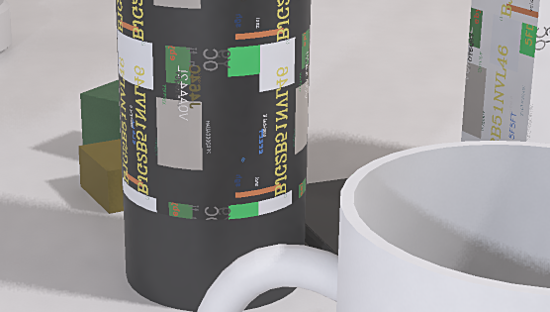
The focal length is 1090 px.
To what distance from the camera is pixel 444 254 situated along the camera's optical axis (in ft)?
0.938

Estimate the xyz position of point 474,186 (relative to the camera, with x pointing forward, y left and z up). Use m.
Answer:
(0.281, -0.051, -0.008)

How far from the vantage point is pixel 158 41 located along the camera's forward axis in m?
0.395

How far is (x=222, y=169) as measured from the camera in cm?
40.8

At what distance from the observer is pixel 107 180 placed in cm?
51.3

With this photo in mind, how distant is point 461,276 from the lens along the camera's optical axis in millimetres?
207

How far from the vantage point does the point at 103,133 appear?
0.578m

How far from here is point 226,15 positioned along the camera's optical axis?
38.7cm

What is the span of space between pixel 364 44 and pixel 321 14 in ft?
0.341

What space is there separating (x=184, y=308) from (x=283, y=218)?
0.053 meters

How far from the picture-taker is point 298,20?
407mm

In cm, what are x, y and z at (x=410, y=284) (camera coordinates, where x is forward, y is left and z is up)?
(21.4, -2.6, -2.5)

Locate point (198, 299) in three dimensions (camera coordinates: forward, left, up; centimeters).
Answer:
(42.7, 3.0, -5.6)

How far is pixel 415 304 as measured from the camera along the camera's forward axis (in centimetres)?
21.4
